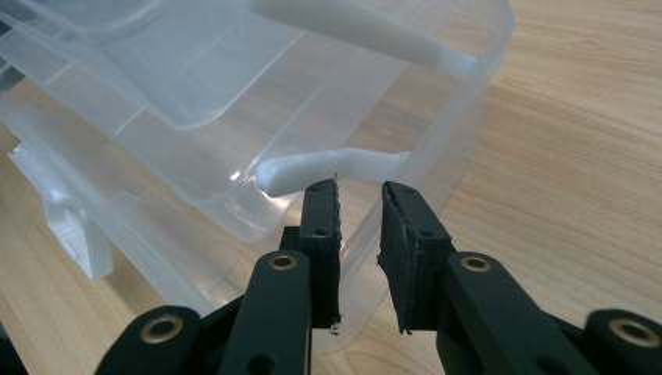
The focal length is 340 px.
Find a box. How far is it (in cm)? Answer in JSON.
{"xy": [169, 158], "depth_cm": 29.2}
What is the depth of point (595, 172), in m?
0.20
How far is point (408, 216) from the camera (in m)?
0.08
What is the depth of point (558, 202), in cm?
20.0
